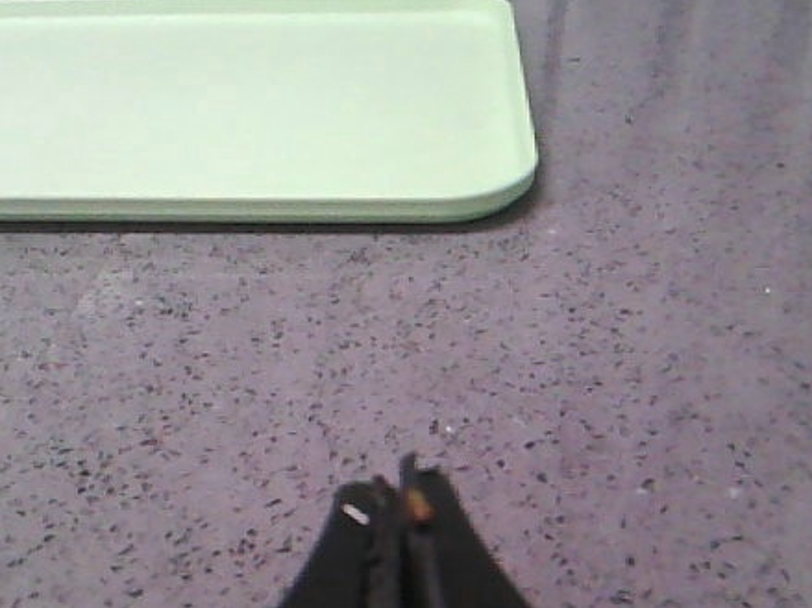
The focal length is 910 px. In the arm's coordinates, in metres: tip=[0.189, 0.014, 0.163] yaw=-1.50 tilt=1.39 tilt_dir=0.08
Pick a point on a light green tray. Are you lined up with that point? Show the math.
Light green tray: at (193, 108)
Going straight down, the gripper lands: below the image
Offset right in the image ≈ -0.089 m
Offset up in the image ≈ 0.309 m
Image right, in the arm's axes = (cos(yaw), sin(yaw)) = (cos(-1.50), sin(-1.50)) = (0.071, -0.997)
Image up, in the arm's axes = (-sin(yaw), cos(yaw)) = (0.997, 0.071)
Move = offset right · image right + offset up · image up = -0.089 · (0.071, -0.997) + 0.309 · (0.997, 0.071) = (0.302, 0.111) m
New position = tip + move = (0.189, 0.014) + (0.302, 0.111) = (0.491, 0.125) m
Distance to move = √(0.302² + 0.111²) = 0.322 m
Lined up (within 0.02 m)? 0.322 ≥ 0.02, so no
